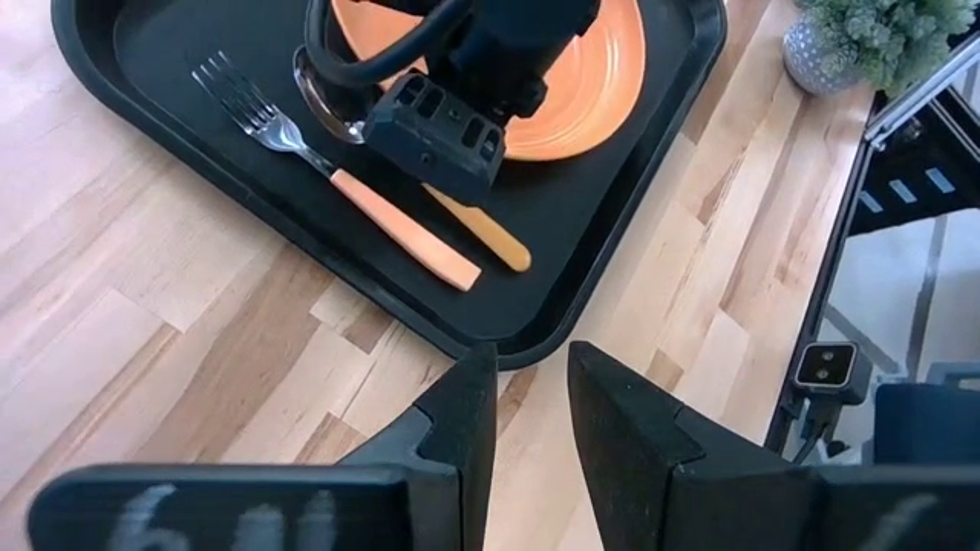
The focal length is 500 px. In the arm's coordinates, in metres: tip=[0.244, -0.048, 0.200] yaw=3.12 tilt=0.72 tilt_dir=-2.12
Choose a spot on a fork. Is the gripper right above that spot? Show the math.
Fork: at (372, 205)
Going straight down, the gripper lands at: (368, 394)
Error right in the image ~ -0.007 m
Error up in the image ~ 0.115 m
Image right, in the arm's axes = (cos(yaw), sin(yaw)) = (cos(3.12), sin(3.12)) = (-1.000, 0.022)
Image up, in the arm's axes = (-sin(yaw), cos(yaw)) = (-0.022, -1.000)
Move = error right * image right + error up * image up = -0.007 * (-1.000, 0.022) + 0.115 * (-0.022, -1.000) = (0.004, -0.115) m
Target = tip + move = (0.244, -0.048) + (0.004, -0.115) = (0.248, -0.163) m
Length of the move = sqrt(0.004**2 + (-0.115)**2) = 0.115 m
Lined up (within 0.02 m)? 0.115 >= 0.02, so no
